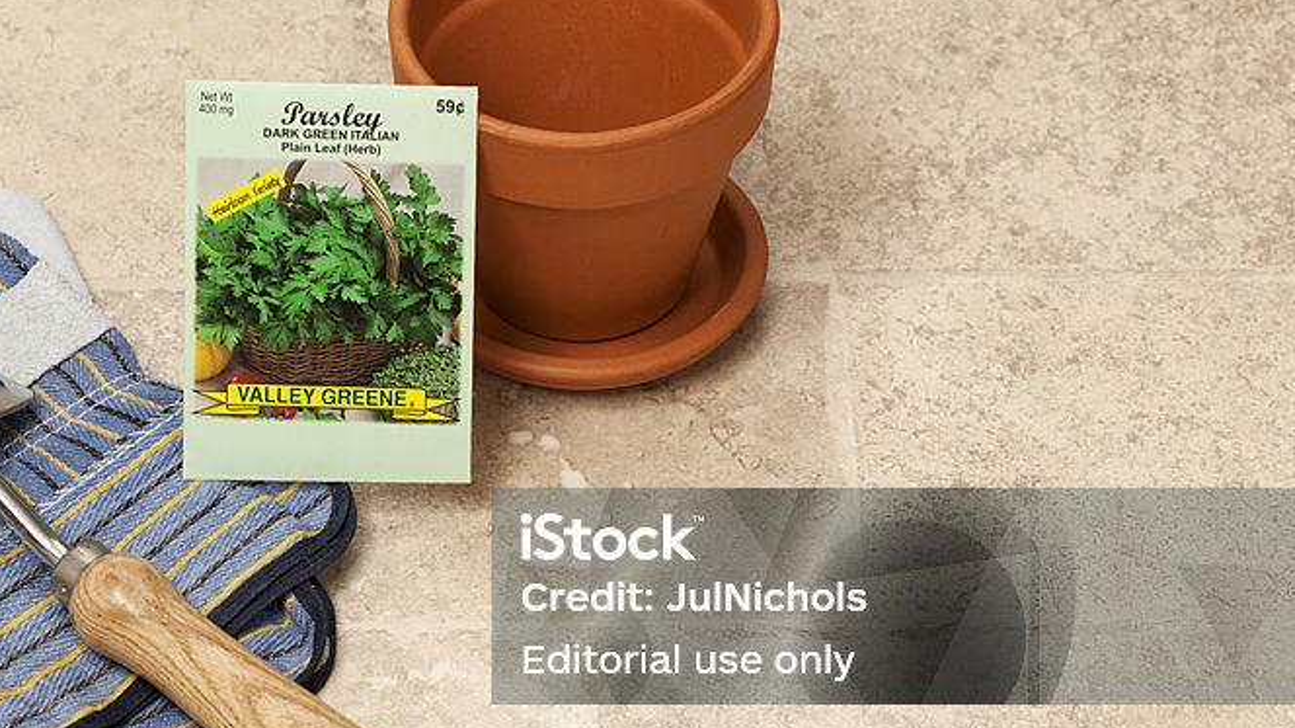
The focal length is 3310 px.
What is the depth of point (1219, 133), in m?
0.976
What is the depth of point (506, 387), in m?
0.940
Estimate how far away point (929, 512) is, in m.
0.906
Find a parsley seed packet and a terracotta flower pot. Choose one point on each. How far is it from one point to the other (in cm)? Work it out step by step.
Parsley seed packet: at (328, 282), depth ~ 87.8 cm
Terracotta flower pot: at (591, 94), depth ~ 93.5 cm
Offset across the image ~ 9.2 cm
Depth offset = 93.5 - 87.8 = 5.7 cm
Total distance = sqrt(offset across the image**2 + depth offset**2) = sqrt(9.2**2 + 5.7**2) = 10.8 cm
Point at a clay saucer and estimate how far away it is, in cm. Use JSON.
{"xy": [662, 338], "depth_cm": 93.1}
